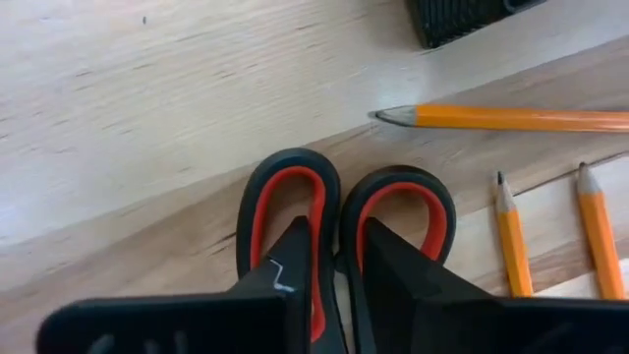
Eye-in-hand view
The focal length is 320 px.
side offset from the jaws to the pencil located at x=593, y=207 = right by 8 centimetres
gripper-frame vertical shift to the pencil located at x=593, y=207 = up by 1 centimetre
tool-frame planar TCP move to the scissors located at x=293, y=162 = left by 2 centimetres / up by 3 centimetres
